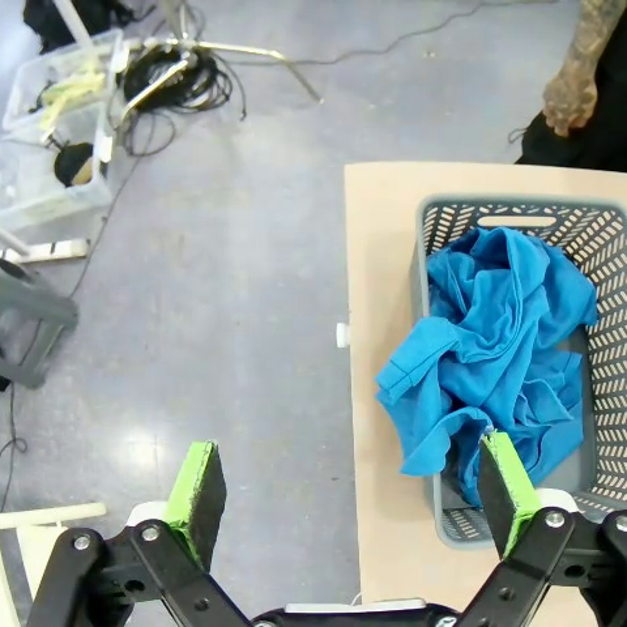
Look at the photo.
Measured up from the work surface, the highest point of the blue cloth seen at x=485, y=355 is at 13.3 centimeters.
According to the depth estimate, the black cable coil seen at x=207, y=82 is 156.3 centimeters from the camera.
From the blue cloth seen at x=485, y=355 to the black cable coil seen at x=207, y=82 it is 166.0 centimeters.
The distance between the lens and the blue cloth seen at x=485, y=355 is 38.5 centimeters.
